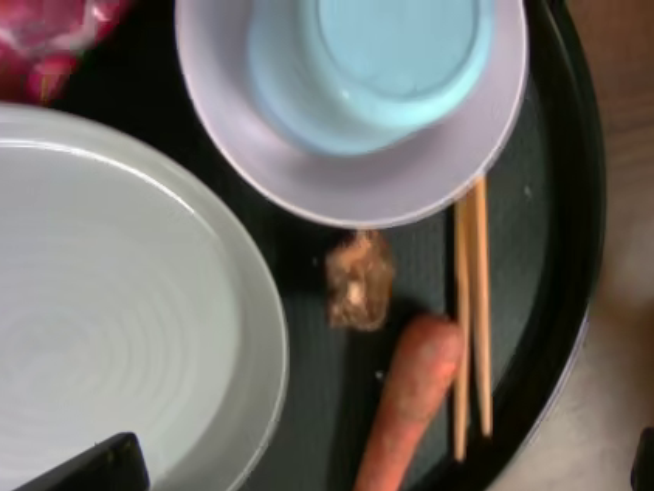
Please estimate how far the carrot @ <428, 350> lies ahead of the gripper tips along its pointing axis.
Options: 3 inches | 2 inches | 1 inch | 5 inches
5 inches
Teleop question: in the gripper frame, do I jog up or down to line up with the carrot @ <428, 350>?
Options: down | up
down
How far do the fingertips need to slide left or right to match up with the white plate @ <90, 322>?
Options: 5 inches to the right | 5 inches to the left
5 inches to the left
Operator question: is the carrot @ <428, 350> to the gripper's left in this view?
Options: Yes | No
No
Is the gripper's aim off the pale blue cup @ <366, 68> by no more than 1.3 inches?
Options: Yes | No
No
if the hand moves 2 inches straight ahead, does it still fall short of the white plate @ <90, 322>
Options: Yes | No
Yes
